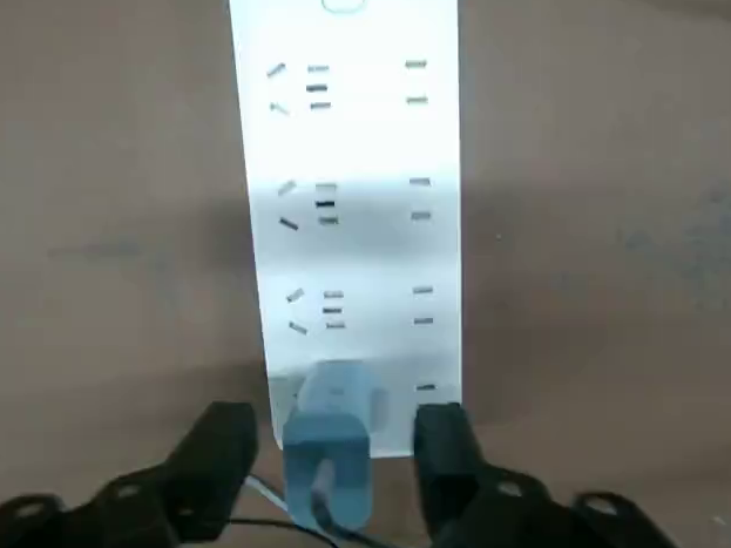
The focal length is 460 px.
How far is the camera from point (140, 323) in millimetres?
199

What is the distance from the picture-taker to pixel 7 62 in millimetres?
176

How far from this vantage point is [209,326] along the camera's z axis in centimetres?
20.0

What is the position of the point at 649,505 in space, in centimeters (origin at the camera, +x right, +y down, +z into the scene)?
(14.3, 11.7, 22.6)

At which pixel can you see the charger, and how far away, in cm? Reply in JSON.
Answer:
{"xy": [330, 453], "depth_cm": 12.9}

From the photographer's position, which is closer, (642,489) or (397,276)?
(397,276)

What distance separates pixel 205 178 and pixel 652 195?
7.44 inches

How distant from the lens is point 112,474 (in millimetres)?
216

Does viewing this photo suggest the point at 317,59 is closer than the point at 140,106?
Yes

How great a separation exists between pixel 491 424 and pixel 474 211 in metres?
0.101

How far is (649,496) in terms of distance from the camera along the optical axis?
225 mm

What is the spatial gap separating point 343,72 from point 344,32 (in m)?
0.013

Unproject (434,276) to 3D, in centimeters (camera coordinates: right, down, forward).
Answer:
(2.7, 0.1, 17.5)

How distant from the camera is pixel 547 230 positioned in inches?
7.66

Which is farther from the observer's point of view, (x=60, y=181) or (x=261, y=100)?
(x=60, y=181)

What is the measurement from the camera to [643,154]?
0.189 metres

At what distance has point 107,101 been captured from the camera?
17.9cm

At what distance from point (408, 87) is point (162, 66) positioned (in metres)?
0.098
